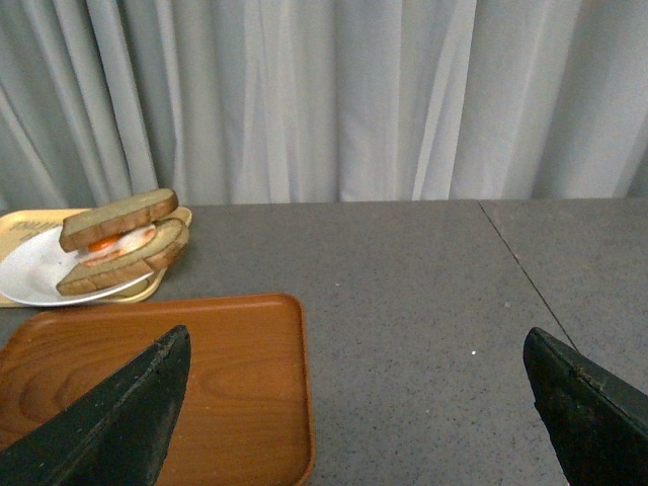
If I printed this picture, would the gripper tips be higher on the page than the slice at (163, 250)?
no
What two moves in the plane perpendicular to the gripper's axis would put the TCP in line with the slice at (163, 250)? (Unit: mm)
198 mm to the left and 169 mm down
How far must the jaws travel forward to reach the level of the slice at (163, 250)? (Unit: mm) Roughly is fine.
330 mm
